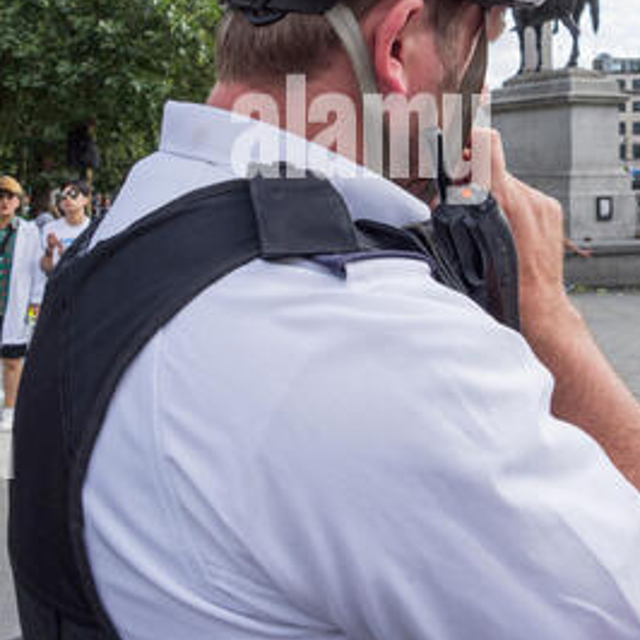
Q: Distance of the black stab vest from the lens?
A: The depth is 87.2 centimetres.
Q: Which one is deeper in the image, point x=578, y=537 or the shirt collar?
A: The shirt collar sits farther back.
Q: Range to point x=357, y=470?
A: Depth: 81.2 centimetres.
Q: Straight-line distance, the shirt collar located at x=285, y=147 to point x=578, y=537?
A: About 35.0 centimetres apart.
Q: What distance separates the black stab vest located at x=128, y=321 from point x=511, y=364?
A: My estimate is 26.2 centimetres.
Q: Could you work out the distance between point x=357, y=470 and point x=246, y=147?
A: That's roughly 26.9 centimetres.
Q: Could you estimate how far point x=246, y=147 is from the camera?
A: Maybe 96.0 centimetres.
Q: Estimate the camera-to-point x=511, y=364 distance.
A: It's roughly 85.6 centimetres from the lens.
